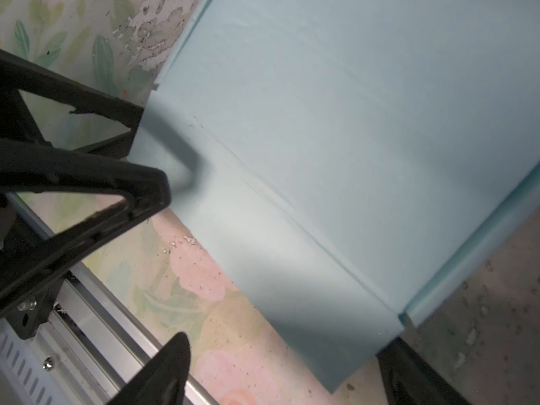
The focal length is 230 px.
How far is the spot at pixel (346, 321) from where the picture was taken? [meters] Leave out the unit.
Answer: 0.080
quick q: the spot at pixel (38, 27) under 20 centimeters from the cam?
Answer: no
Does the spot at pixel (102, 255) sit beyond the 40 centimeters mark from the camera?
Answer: no
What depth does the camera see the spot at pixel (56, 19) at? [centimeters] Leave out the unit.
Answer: 22.8
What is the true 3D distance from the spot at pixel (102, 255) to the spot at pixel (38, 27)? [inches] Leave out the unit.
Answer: 8.7
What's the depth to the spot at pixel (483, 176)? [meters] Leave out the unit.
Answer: 0.068
